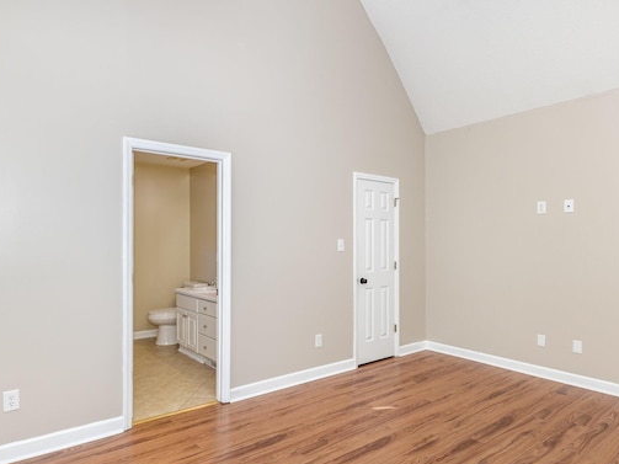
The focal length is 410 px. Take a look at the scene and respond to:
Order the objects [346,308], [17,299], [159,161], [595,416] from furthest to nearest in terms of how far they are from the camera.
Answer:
1. [159,161]
2. [346,308]
3. [595,416]
4. [17,299]

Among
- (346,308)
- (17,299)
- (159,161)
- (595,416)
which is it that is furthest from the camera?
(159,161)

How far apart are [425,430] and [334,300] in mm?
1570

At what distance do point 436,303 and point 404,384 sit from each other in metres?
1.57

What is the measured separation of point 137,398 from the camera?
347 cm

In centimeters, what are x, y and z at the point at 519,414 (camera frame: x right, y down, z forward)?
(169, 146, 333)

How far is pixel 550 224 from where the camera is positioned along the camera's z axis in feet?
14.0

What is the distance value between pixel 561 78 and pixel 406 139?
169cm

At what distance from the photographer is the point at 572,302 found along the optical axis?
410cm

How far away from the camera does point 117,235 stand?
289 centimetres

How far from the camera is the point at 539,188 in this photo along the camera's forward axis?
433 centimetres

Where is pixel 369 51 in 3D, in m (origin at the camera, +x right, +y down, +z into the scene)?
(0.68, -2.06, 4.68)

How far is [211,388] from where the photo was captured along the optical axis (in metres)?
3.78

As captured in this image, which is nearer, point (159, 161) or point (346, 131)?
point (346, 131)

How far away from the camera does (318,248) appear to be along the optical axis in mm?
4133

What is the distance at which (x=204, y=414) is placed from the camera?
3.22m

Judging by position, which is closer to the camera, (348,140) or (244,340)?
(244,340)

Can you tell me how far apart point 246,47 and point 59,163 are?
1881mm

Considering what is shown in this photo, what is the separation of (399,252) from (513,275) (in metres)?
1.26

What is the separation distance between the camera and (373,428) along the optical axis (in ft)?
9.92

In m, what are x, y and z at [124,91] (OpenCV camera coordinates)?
(-1.35, -1.02, 2.93)

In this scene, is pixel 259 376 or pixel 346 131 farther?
pixel 346 131

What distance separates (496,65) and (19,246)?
4.51m
